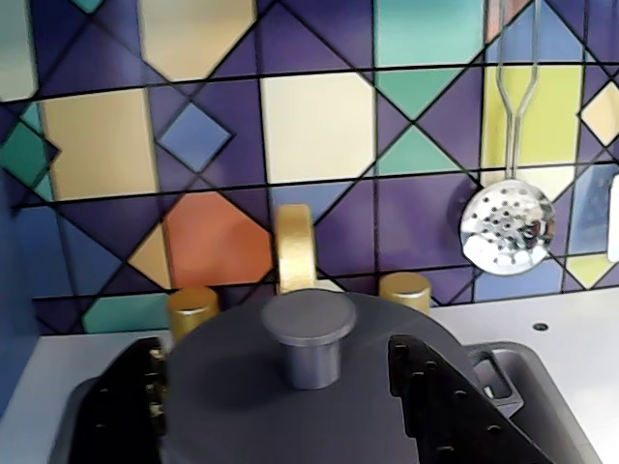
Report the depth value at pixel (355, 414). Roughly is fine. Tell me briefly. Answer: Depth: 175 mm.
Depth estimate for the dark gray lid at pixel (243, 388), please. Roughly is fine. Tell me briefly. Answer: Close to 187 mm.
Which one's nearer, pixel (127, 66) or pixel (563, 236)? Answer in a sentence. Answer: I'd say pixel (127, 66).
Along the viewing direction, how far away is pixel (86, 107)? Roughly is fine. Tell me briefly. Answer: Estimated at 312 mm.
Please determine how far apart the dark gray lid at pixel (243, 388) and pixel (317, 385) are. Roughly is fine. Tell me briefly. Answer: approx 23 mm
